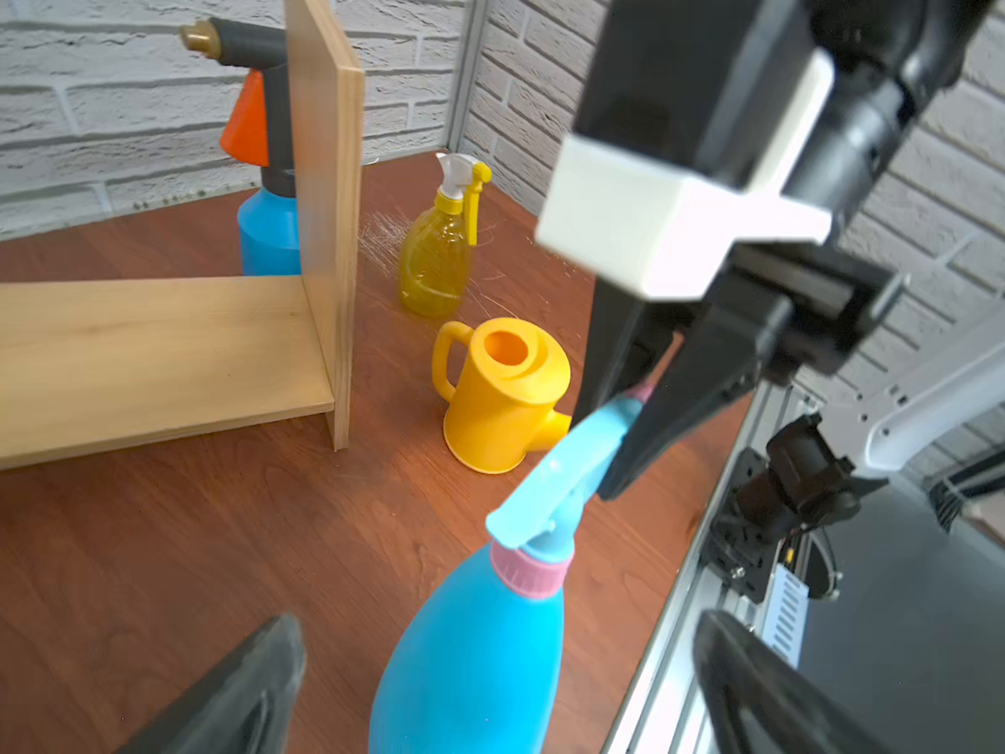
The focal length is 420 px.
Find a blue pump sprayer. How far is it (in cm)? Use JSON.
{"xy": [267, 222], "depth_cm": 39.8}
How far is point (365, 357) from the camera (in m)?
0.471
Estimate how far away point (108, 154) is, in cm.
47.1
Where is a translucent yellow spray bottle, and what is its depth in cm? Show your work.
Pixel: (437, 261)
Edge pixels: (419, 315), (467, 156)
Size in the image = √((467 − 419)² + (315 − 156)²) = 166 px
Real size ≈ 18.4 cm
Distance from the camera = focal length × real size ÷ size in the image = 420 × 18.4 ÷ 166 = 46.6 cm
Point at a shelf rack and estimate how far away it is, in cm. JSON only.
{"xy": [103, 352], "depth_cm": 30.5}
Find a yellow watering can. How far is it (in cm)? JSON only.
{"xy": [507, 398], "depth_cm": 35.2}
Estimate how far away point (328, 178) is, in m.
0.232
